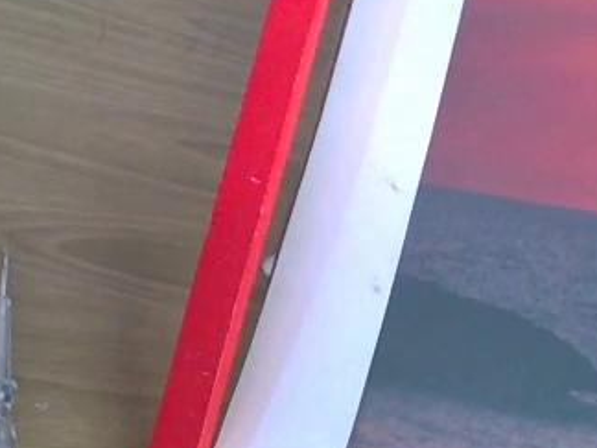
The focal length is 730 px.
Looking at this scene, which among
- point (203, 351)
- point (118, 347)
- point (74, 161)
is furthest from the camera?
point (74, 161)

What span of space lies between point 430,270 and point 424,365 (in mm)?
32

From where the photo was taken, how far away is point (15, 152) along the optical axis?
34.5 centimetres

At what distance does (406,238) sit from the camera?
251 mm

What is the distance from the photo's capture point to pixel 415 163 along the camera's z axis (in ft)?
0.847

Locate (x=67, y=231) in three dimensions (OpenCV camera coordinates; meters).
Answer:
(-0.105, 0.004, 0.333)

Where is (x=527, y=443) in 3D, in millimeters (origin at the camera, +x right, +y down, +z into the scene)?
(70, 67, 215)

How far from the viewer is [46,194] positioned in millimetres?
339

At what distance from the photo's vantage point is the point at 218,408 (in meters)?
0.254

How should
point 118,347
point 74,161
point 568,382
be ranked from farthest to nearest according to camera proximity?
point 74,161, point 118,347, point 568,382

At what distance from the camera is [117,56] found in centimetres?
39.7

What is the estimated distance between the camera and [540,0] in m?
0.261

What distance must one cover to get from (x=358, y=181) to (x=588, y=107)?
8.3 centimetres

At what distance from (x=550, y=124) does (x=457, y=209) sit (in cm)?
4.3

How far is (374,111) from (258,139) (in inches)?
1.77

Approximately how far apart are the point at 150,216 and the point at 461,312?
0.174 m

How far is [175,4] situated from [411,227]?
0.822ft

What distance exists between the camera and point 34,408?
28.8 centimetres

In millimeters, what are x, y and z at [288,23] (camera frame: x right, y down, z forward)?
(-3, -73, 268)

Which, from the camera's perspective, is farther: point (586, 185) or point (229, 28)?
point (229, 28)

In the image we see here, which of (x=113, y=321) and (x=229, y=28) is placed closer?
(x=113, y=321)

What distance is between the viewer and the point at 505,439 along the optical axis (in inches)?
8.58

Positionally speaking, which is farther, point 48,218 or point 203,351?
point 48,218
